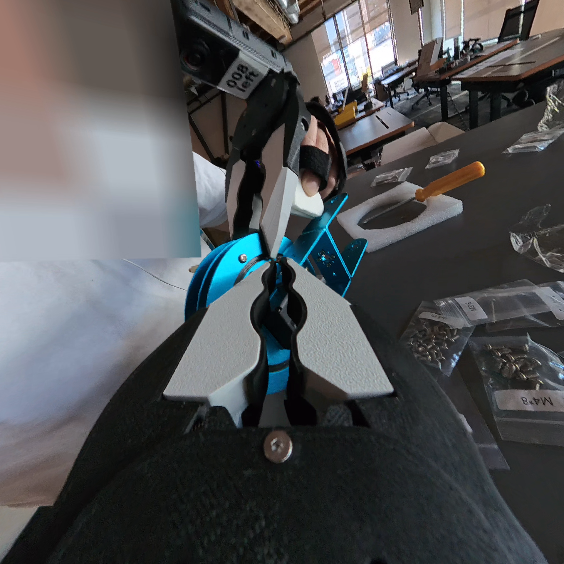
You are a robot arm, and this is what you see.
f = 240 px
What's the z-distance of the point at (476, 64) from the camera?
2679 millimetres
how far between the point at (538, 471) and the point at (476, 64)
4173 millimetres
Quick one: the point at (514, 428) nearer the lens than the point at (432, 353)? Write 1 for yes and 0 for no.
1
